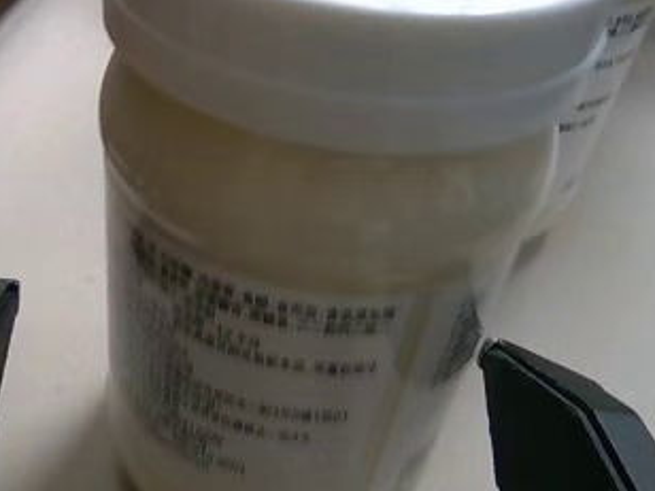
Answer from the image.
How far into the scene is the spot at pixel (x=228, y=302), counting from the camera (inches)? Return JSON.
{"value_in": 3.9}
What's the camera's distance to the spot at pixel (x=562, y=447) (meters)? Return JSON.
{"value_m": 0.094}
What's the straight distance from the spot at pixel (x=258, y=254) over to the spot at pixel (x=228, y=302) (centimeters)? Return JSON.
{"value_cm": 0.9}
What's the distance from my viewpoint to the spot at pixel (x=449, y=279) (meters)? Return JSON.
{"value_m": 0.101}
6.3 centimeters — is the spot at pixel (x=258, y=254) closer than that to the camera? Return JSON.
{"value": false}
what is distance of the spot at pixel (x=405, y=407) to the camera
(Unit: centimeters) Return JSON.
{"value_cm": 11.6}
